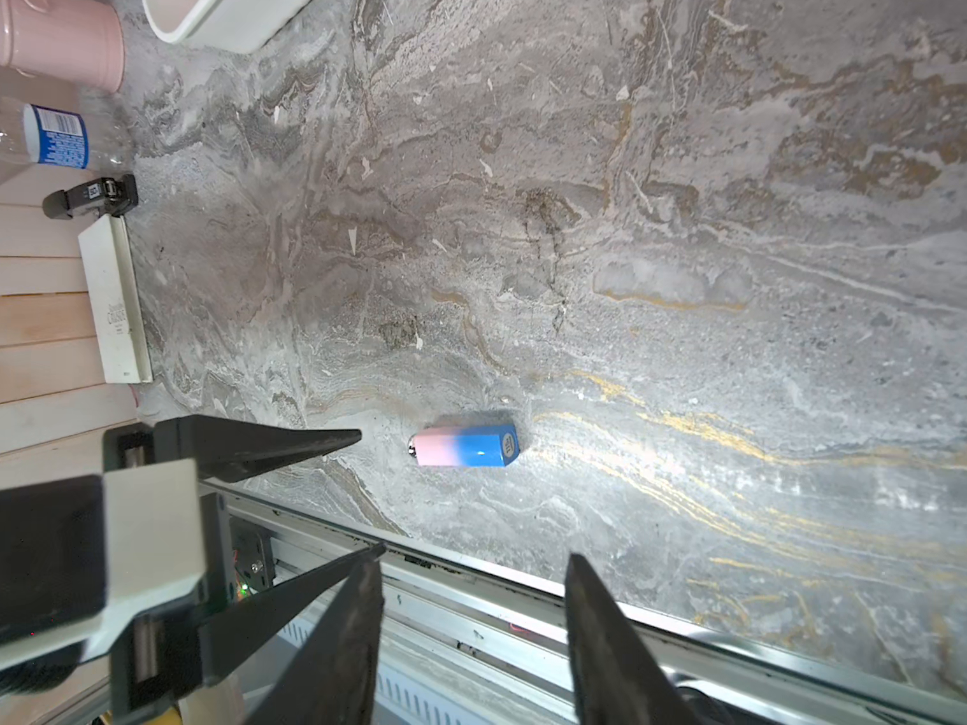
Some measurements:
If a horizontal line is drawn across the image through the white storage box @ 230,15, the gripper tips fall below it.
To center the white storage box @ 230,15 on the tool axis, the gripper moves 174 millimetres to the left and 143 millimetres up.
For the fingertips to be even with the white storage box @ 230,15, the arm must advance 297 millimetres.
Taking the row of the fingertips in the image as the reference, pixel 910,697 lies below it.
